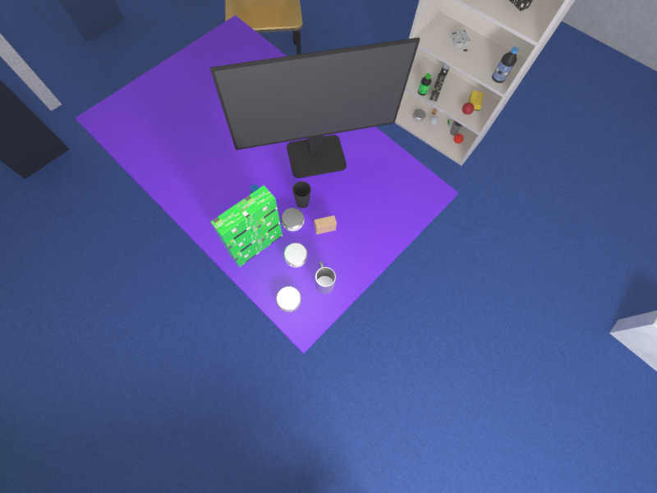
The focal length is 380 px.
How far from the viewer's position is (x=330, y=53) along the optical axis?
1.08 m

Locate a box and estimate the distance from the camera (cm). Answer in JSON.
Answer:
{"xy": [325, 224], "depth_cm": 137.4}

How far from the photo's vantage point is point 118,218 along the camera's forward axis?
223.7cm

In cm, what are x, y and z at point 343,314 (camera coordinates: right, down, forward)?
(8.3, 36.8, 208.8)

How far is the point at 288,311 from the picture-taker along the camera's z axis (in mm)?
1298

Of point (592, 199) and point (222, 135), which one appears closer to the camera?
point (222, 135)

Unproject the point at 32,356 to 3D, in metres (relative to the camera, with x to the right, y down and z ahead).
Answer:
(-1.503, 0.556, 1.950)

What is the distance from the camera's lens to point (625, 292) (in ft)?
7.20

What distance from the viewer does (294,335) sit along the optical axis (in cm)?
129.5

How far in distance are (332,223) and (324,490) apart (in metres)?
1.29

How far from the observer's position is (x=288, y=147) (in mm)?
1550

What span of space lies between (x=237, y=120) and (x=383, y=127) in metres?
1.50

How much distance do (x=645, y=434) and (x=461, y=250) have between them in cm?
127.3

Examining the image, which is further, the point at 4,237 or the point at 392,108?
the point at 4,237

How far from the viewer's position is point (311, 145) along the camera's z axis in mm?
1479

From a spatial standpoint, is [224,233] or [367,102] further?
[367,102]

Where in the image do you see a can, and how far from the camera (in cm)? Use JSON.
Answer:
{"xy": [288, 299], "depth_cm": 130.3}

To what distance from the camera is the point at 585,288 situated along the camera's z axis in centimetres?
219.4

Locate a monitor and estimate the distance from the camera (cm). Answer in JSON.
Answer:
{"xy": [314, 99], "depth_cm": 124.0}

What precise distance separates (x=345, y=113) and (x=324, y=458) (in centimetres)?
155.8
